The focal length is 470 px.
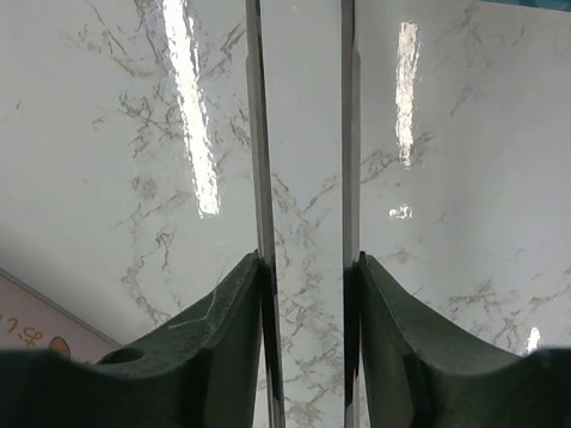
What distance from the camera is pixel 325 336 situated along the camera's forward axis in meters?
0.272

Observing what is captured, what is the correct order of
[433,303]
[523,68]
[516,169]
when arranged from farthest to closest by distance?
1. [433,303]
2. [516,169]
3. [523,68]

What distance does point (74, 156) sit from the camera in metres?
0.232

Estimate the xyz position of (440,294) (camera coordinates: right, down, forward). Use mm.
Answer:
(83, 43, 246)

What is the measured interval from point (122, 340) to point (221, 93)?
0.173 meters

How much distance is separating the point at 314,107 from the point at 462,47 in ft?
0.216

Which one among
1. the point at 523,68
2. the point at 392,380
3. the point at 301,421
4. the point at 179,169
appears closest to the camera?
the point at 392,380

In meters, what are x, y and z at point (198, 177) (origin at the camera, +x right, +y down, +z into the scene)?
(-0.042, -0.018, 0.229)

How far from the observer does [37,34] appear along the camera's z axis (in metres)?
0.204

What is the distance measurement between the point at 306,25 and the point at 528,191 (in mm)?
126

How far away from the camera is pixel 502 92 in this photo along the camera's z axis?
189 mm

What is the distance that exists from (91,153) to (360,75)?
133mm

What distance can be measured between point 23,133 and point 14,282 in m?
0.096

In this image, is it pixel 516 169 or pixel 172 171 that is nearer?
pixel 516 169

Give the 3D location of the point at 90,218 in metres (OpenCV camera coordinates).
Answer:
(-0.102, 0.002, 0.250)

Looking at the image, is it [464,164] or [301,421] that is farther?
[301,421]

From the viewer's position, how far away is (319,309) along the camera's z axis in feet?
0.859

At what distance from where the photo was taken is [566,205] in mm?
211

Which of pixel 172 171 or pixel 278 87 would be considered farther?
pixel 172 171

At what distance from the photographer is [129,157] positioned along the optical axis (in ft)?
0.750

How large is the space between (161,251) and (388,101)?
0.466 ft

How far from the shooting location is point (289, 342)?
0.912 feet

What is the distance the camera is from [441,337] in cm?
8.1
